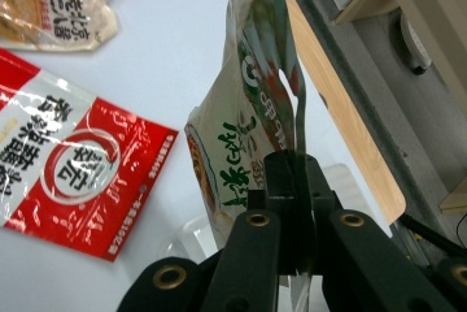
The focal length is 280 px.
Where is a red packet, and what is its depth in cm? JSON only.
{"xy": [78, 154], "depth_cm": 29.6}
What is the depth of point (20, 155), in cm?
27.3
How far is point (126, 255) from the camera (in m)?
0.29
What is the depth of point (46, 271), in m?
0.26
